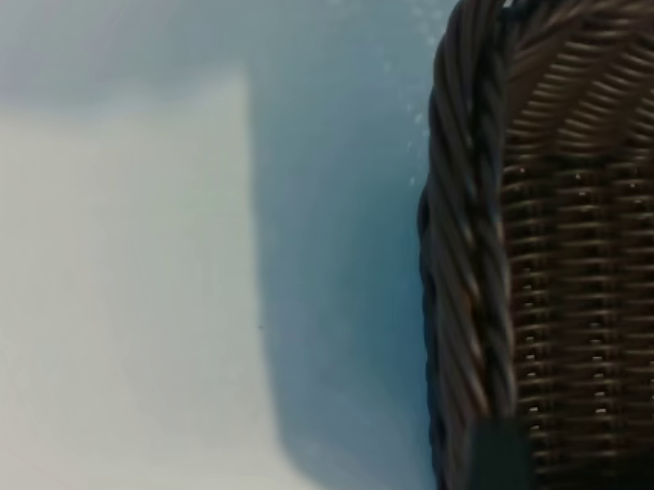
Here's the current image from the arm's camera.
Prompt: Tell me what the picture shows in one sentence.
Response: A dark brown woven basket, partly in view on the right, sits on a pale surface and casts a bluish shadow to its left.

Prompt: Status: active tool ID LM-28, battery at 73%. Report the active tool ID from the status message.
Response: The active tool ID is LM-28.

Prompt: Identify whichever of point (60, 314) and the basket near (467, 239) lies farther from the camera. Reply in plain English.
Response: Between the basket near (467, 239) and point (60, 314), the one that lies farther from the camera is point (60, 314).

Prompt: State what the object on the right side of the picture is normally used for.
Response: It is normally used for holding or storing things.

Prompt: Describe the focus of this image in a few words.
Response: Soft and slightly blurry.

